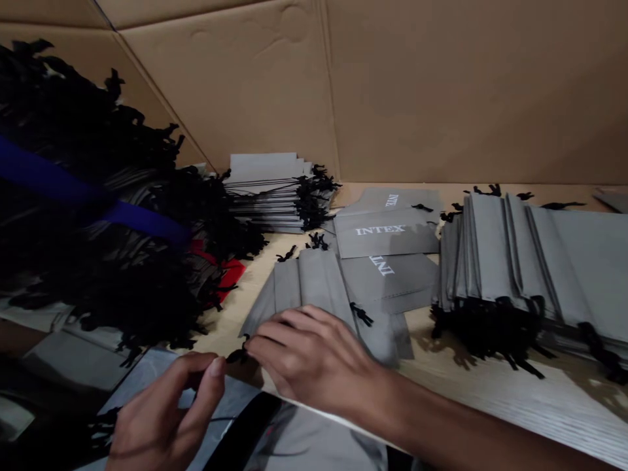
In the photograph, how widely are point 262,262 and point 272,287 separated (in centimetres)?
9.9

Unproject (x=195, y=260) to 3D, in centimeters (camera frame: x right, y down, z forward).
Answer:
(-17.8, 5.0, 30.9)

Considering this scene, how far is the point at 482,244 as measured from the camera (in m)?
0.194

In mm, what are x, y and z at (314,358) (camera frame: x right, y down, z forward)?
(0, 140, 179)

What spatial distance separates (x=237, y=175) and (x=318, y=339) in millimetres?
493

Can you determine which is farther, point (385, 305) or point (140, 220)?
point (385, 305)

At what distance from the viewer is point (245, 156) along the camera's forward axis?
1.839ft

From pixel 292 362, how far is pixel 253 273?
227 mm

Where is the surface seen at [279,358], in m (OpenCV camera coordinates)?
(-0.030, 0.141, 0.178)

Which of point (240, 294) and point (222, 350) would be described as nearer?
point (222, 350)

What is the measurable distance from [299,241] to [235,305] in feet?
0.612

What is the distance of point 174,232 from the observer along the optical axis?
0.270 meters

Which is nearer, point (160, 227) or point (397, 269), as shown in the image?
point (160, 227)

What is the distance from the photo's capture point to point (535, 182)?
453 millimetres

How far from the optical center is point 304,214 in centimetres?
41.7

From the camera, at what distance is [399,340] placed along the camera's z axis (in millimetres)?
244

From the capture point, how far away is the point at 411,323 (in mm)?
260

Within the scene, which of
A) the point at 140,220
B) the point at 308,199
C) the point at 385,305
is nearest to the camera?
the point at 140,220

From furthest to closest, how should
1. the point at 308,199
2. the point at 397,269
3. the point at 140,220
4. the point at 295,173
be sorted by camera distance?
the point at 295,173 → the point at 308,199 → the point at 397,269 → the point at 140,220

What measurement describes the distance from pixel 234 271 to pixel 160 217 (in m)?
0.184

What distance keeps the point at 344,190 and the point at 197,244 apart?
41.7cm

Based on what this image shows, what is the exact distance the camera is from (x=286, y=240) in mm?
435

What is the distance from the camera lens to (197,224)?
0.990 ft
